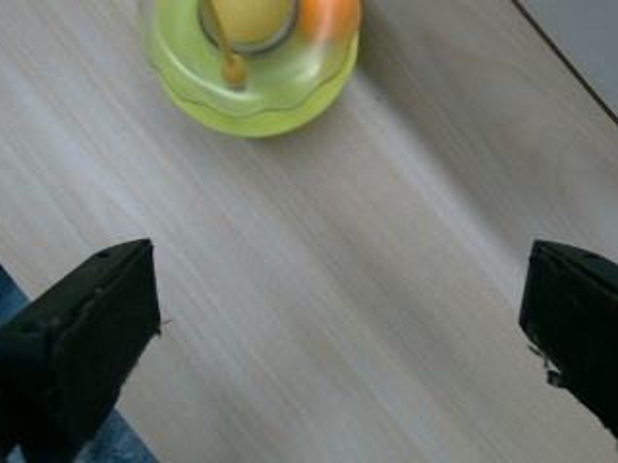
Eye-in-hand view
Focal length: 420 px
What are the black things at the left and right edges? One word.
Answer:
Gripper
From this vantage point, how far off is point (76, 346)? A rough figure will do.
Answer:
0.06 meters
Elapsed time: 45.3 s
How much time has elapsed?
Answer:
45.3 seconds
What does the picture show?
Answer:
A green container with a wavy-edged clear lid and yellow and orange parts sits on a pale wood-grain surface, with two dark gripper fingers at the sides.
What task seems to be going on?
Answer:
The open gripper may be about to reach for something, but the exact task isn't clear.
Camera-to-point (151, 346) range? A rough figure will do.
Answer:
0.21 meters
